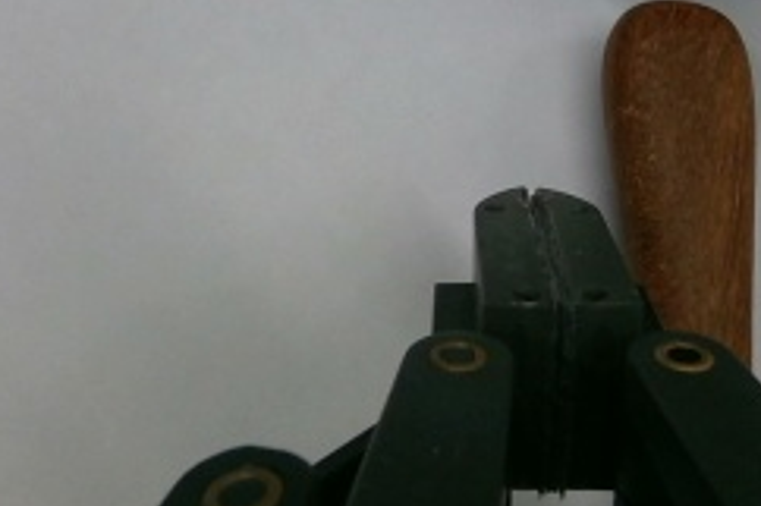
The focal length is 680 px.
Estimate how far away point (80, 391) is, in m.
0.12
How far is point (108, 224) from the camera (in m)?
0.13
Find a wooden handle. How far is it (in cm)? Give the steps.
Location: (677, 58)
Edge pixels: (617, 182), (753, 182)
Span in the image = 753 - 617 = 136 px
True span ≈ 2.6 cm
Depth = focal length × true span / span in the image = 680 × 2.6 / 136 = 13.0 cm
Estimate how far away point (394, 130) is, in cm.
14.3
